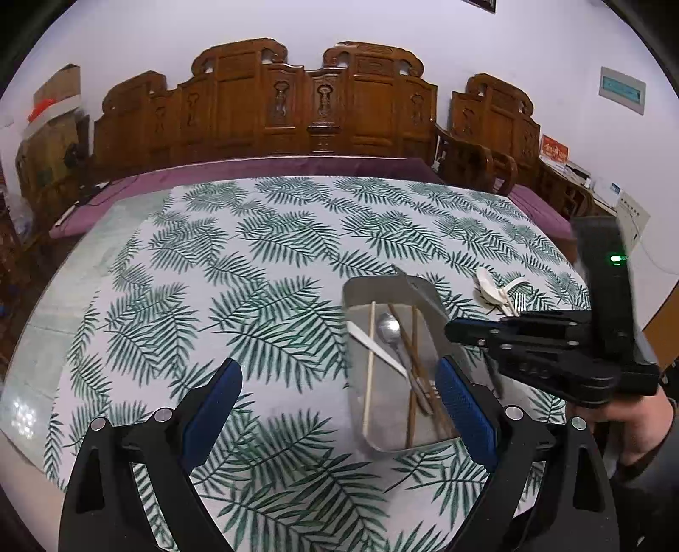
est. distance the steel tray at 354,293 to the surface at 249,477:
254 millimetres.
farther target (the surface at 301,87, the metal spoon at 388,329):
The surface at 301,87.
the white plastic utensil at 374,346 range from camera:
304 millimetres.
dist the surface at 287,460 to the carved wooden bench at 272,111:
1394 millimetres.
